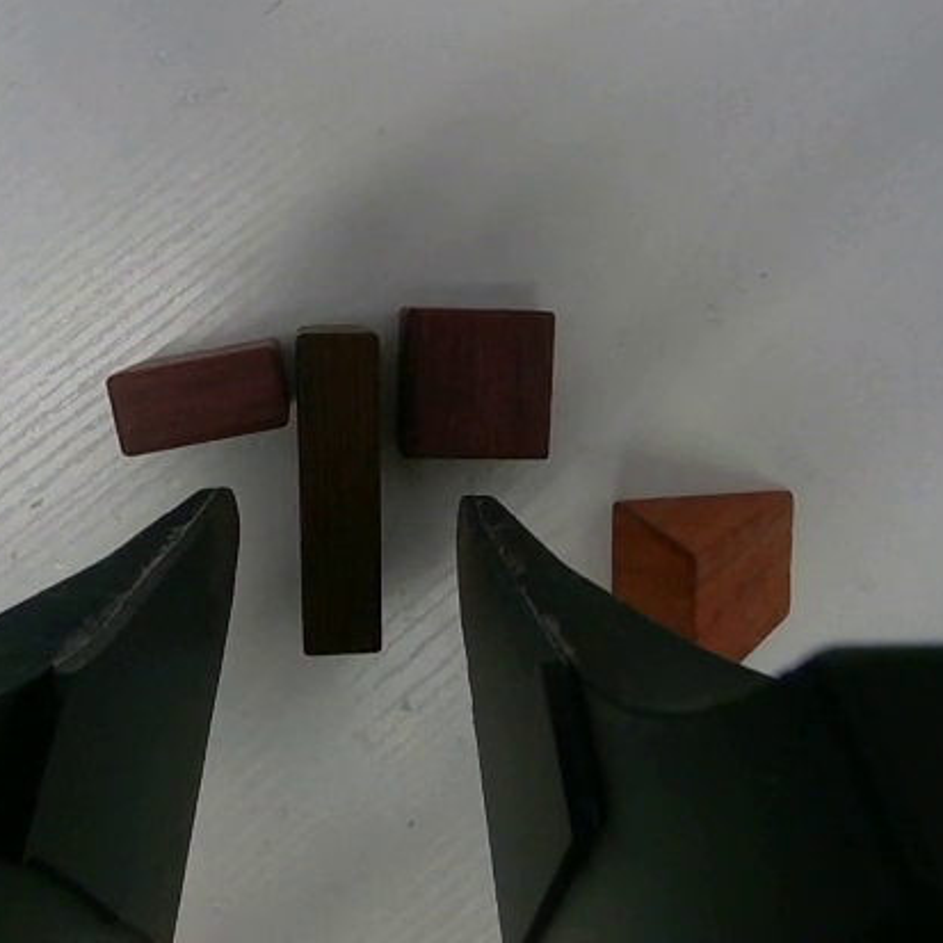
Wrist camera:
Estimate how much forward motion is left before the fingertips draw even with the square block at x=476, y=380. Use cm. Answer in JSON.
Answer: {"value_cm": 3.3}
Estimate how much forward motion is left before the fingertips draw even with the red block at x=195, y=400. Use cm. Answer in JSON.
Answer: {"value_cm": 1.7}
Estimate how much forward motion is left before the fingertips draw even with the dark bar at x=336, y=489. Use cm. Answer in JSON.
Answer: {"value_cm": 0.7}
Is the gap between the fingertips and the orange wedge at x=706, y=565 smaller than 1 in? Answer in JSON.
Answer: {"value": false}
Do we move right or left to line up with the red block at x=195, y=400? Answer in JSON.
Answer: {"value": "left"}
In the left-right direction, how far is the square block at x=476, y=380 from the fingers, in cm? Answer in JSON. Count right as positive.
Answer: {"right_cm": 2.4}
